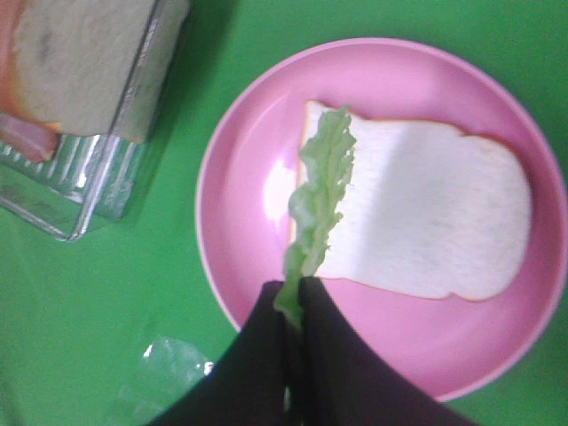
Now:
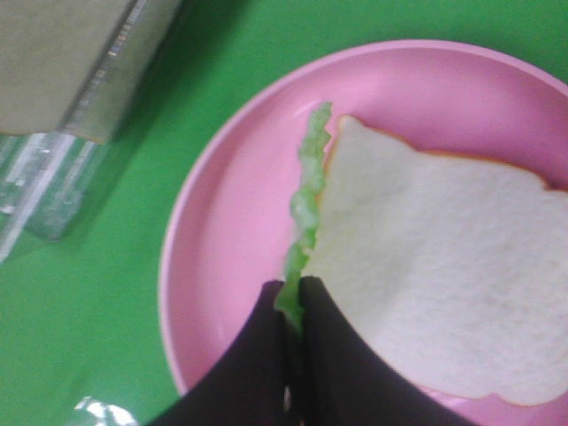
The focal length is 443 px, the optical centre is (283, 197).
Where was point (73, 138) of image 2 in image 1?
[119, 138]
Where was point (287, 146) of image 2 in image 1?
[275, 129]
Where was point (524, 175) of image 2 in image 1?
[446, 128]
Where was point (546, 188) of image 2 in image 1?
[462, 135]
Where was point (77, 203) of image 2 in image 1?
[129, 190]
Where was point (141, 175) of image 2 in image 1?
[171, 164]
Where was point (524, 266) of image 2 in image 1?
[453, 195]
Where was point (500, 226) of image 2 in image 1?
[433, 168]
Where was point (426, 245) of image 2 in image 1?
[380, 188]
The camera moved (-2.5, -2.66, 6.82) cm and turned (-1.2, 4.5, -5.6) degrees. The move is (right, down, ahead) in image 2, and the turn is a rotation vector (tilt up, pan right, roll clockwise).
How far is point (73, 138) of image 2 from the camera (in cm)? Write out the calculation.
Match in image 1: (119, 138)
Lens distortion: small
Without the rotation = (119, 138) rotated by (1.2, -4.5, 5.6) degrees = (85, 108)
Parallax in y = 108 - 138 = -30 px
Pixels from centre = 108 - 197 = -89 px
Depth = (focal length * move down - pixels from centre * move ahead) / parallax = (443 * (-2.66) - (-89) * 6.82) / (-30) = (-1178.38 - (-606.98)) / (-30) = -571.4 / (-30) = 19.0 cm
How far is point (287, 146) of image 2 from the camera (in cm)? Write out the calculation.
Match in image 1: (275, 129)
Lens distortion: small
Without the rotation = (275, 129) rotated by (1.2, -4.5, 5.6) degrees = (247, 117)
Parallax in x = 247 - 287 = -40 px
Pixels from centre = 247 - 283 = -36 px
Depth = (focal length * move right - pixels from centre * move ahead) / parallax = (443 * (-2.5) - (-36) * 6.82) / (-40) = (-1107.5 - (-245.52)) / (-40) = -861.98 / (-40) = 21.5 cm
